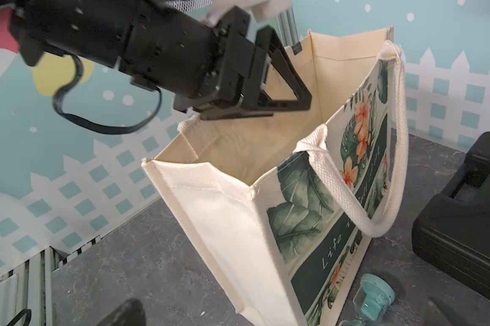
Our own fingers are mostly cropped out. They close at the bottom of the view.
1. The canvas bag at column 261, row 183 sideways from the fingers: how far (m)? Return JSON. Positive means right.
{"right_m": -0.017}
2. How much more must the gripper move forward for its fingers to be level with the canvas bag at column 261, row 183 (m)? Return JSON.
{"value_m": 0.106}
